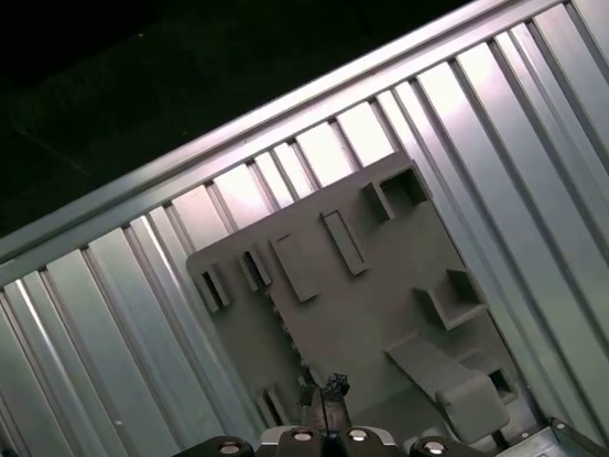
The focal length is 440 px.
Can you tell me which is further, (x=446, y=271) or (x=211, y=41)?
(x=211, y=41)

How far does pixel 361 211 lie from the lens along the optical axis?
1.206 ft

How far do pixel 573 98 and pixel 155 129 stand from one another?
102.2cm

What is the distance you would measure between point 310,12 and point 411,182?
102.0cm

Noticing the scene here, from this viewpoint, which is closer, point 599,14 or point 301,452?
point 301,452

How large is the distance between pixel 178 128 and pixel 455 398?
3.576ft

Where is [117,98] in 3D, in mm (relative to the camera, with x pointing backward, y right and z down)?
(-1167, -512, -356)

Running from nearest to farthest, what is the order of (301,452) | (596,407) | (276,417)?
1. (301,452)
2. (276,417)
3. (596,407)

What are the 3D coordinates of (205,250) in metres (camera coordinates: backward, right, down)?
(-0.361, -0.082, 0.018)

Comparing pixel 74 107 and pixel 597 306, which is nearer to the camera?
pixel 597 306

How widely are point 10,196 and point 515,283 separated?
1255mm

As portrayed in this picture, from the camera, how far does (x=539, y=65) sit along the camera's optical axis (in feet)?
1.26

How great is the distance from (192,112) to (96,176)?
0.31 meters

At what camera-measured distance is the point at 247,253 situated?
1.120 ft

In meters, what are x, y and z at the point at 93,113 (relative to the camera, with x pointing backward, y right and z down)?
(-1.163, -0.577, -0.313)

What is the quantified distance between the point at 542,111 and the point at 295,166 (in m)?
0.22

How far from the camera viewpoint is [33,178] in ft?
3.78

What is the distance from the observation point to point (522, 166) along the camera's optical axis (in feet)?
1.25

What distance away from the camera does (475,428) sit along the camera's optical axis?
0.23 metres

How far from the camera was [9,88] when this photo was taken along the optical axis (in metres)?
1.15

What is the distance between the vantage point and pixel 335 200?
0.37 meters

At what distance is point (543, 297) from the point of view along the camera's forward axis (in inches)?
14.91

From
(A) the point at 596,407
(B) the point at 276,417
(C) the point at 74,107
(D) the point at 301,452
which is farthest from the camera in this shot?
(C) the point at 74,107
